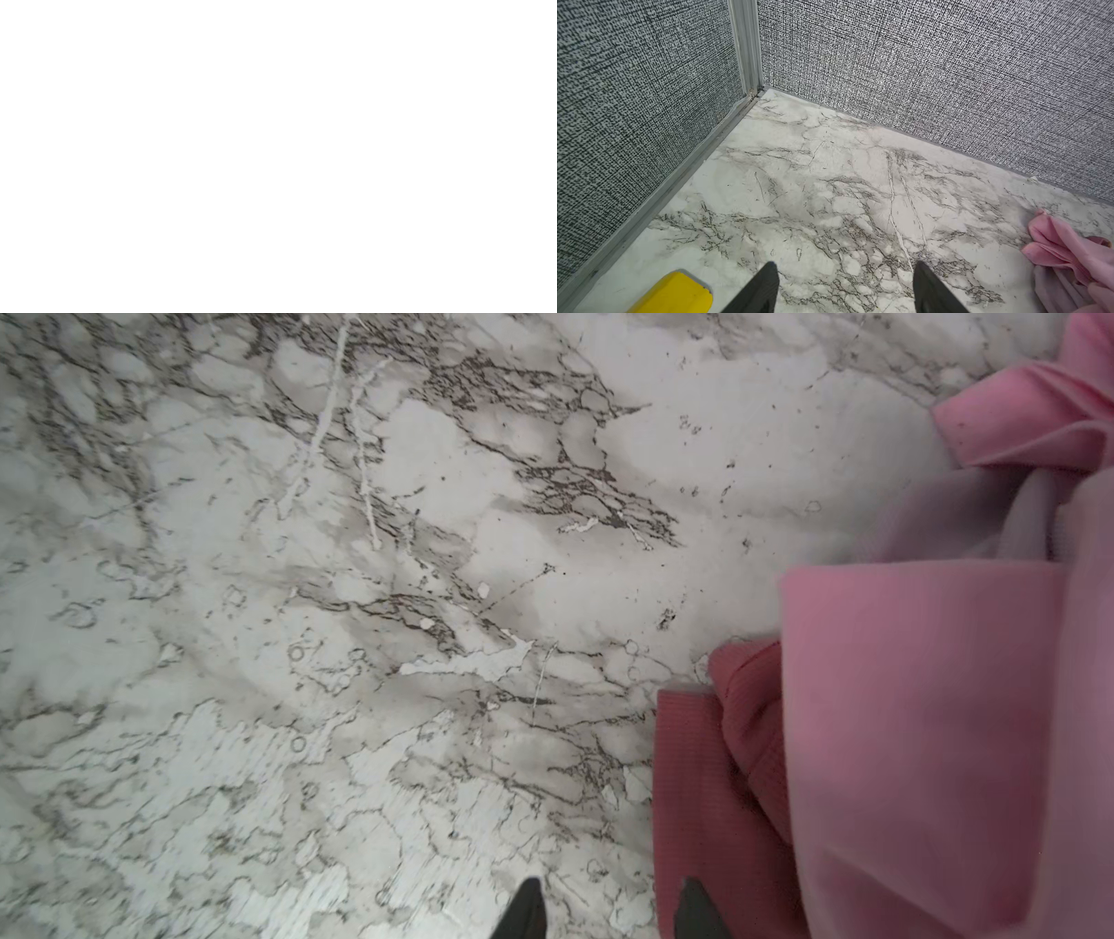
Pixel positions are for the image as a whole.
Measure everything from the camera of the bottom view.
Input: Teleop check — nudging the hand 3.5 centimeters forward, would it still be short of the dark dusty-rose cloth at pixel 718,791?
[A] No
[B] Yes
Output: B
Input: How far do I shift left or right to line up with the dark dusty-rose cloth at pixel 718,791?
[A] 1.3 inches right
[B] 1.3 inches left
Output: A
